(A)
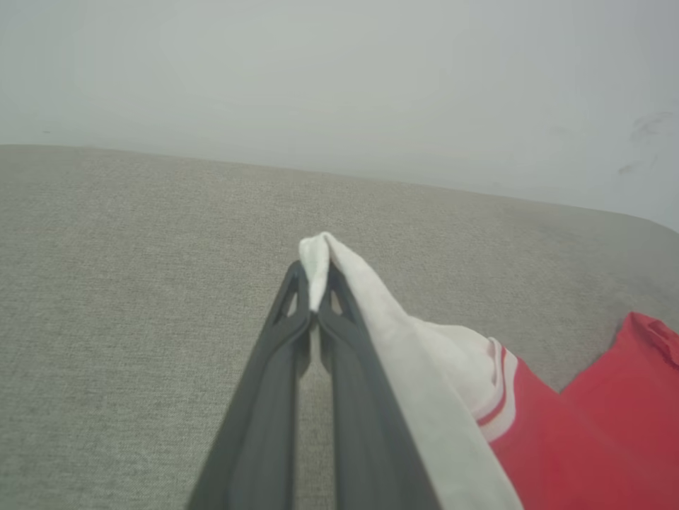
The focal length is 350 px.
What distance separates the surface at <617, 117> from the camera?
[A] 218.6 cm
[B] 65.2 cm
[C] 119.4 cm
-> [B]
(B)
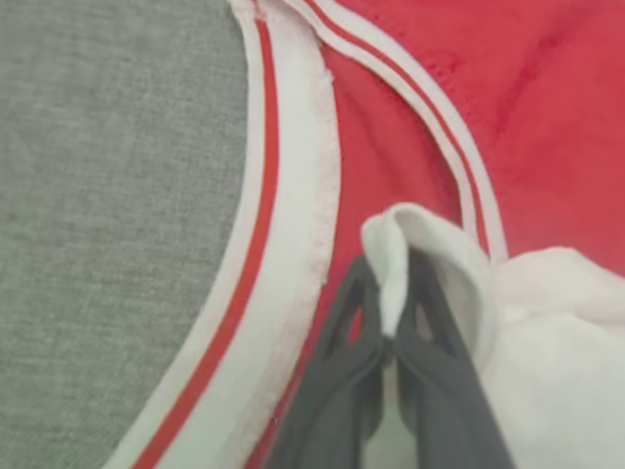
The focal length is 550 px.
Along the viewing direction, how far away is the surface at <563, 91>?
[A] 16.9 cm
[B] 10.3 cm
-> [A]
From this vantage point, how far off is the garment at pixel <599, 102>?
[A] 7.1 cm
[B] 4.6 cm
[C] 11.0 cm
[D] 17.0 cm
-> [D]
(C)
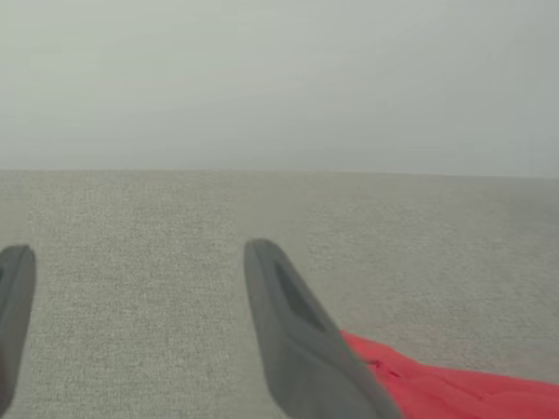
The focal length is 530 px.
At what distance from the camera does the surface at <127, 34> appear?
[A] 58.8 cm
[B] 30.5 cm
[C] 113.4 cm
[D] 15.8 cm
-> [A]
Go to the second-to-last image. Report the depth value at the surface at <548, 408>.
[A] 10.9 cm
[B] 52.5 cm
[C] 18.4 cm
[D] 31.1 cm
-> [A]
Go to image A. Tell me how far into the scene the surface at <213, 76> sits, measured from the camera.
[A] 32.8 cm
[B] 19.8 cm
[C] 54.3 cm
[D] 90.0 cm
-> [C]
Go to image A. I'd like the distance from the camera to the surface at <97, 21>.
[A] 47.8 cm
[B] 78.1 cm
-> [A]
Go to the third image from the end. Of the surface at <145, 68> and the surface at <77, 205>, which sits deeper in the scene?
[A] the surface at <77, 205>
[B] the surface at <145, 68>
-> [B]
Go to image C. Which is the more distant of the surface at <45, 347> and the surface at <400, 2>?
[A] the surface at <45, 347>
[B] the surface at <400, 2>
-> [B]
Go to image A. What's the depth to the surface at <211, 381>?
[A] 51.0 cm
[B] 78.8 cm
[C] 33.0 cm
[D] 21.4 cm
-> [D]
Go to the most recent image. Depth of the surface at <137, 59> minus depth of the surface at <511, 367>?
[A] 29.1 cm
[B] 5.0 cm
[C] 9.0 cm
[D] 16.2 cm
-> [A]
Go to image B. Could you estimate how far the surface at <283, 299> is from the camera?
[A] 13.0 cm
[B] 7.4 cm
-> [A]
